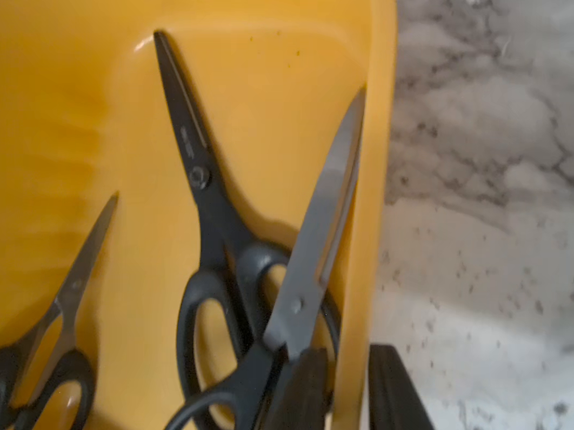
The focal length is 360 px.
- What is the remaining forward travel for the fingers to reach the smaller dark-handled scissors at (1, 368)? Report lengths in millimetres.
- 27 millimetres.
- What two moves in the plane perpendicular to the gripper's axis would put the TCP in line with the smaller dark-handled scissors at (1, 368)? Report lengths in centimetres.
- Left by 13 centimetres; down by 4 centimetres.
